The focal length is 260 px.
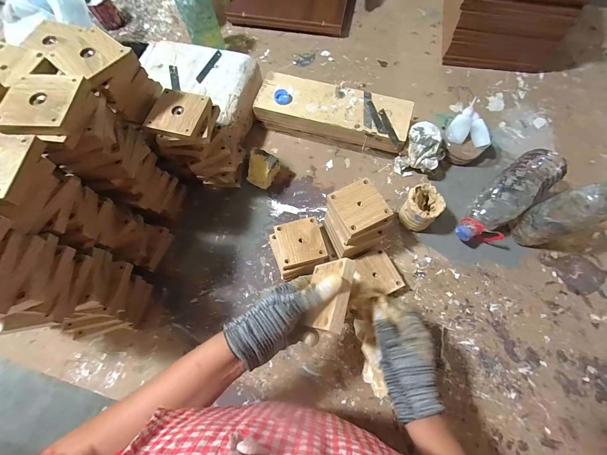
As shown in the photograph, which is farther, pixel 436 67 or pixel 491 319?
pixel 436 67

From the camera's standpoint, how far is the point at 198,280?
0.52 m

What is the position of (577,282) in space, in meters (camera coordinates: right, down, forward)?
(0.532, 0.108, 0.514)

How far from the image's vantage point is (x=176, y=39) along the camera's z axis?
762 mm

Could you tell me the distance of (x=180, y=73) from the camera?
58.7 centimetres

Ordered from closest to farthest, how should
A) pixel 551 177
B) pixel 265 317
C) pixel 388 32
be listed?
pixel 265 317 < pixel 551 177 < pixel 388 32

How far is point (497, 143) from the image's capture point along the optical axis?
2.051 feet

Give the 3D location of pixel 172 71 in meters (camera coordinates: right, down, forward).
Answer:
(-0.292, -0.346, 0.588)

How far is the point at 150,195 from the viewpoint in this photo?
19.69 inches

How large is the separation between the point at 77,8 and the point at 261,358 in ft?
2.88

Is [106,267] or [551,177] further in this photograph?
[551,177]

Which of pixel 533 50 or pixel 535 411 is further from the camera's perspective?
pixel 533 50

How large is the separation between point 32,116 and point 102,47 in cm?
14.7

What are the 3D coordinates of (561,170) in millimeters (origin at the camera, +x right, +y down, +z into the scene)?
(494, -108, 507)

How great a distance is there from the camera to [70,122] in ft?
1.02

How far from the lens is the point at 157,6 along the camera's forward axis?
799 mm

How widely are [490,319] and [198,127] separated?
616mm

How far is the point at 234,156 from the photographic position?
0.54 meters

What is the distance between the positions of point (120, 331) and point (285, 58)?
754mm

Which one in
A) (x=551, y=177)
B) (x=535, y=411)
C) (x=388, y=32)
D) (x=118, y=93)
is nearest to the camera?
(x=118, y=93)

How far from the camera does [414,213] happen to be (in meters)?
0.49

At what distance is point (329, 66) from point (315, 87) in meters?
0.17

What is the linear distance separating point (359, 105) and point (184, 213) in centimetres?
45.1
